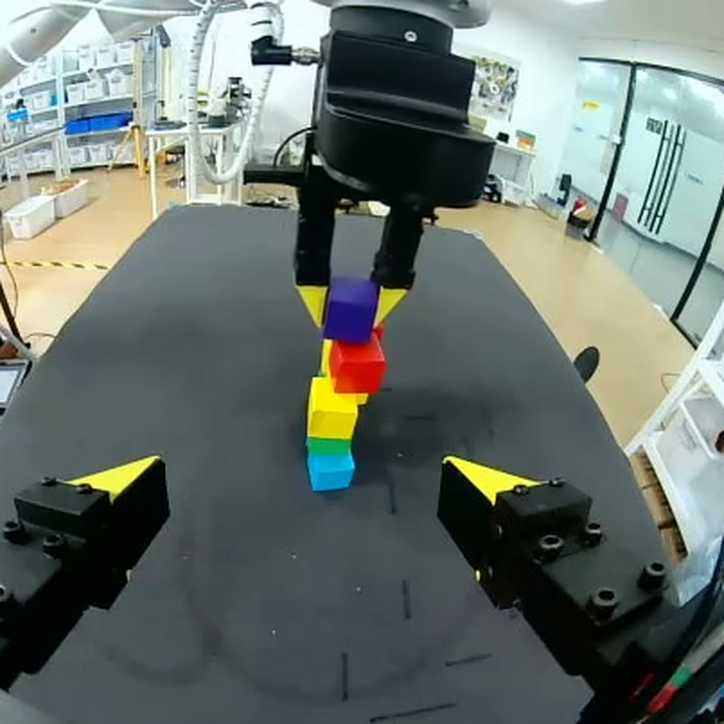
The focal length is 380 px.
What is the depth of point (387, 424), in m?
0.347
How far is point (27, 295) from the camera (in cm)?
169.9
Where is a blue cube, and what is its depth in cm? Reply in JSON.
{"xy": [331, 469], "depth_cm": 27.0}
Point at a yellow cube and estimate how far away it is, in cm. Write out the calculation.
Pixel: (331, 419)
Opposite edges: (332, 381), (332, 437)
Apparent size = 437 - 381 = 56 px
Physical size ≈ 3.9 cm
Depth = focal length × physical size / apparent size = 380 × 3.9 / 56 = 26.5 cm
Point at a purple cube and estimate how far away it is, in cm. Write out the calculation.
Pixel: (351, 302)
Opposite edges: (346, 339), (355, 279)
Apparent size = √((355 - 346)² + (339 - 279)²) = 61 px
Physical size ≈ 3.9 cm
Depth = focal length × physical size / apparent size = 380 × 3.9 / 61 = 24.3 cm
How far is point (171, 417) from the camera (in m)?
0.325
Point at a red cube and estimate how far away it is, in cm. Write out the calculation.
Pixel: (354, 362)
Opposite edges: (331, 363), (385, 363)
Apparent size = 385 - 331 = 54 px
Physical size ≈ 3.4 cm
Depth = focal length × physical size / apparent size = 380 × 3.4 / 54 = 23.9 cm
